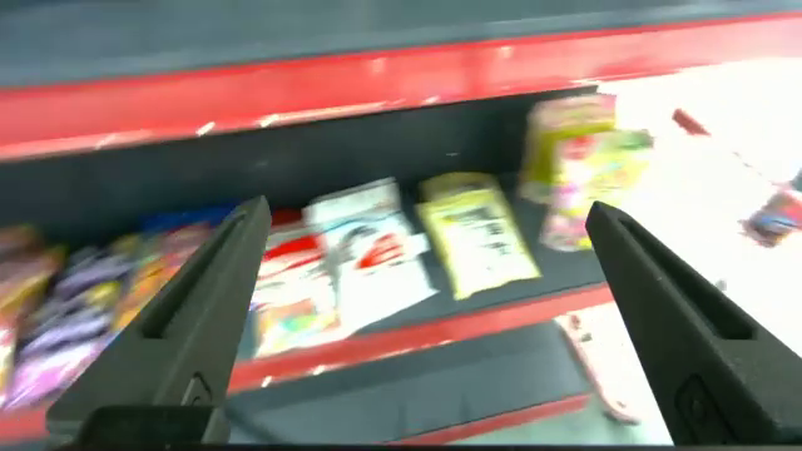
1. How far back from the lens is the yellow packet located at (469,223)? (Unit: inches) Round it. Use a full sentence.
The yellow packet located at (469,223) is at a depth of 27 in.
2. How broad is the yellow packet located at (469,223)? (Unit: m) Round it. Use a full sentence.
The width of the yellow packet located at (469,223) is 0.14 m.
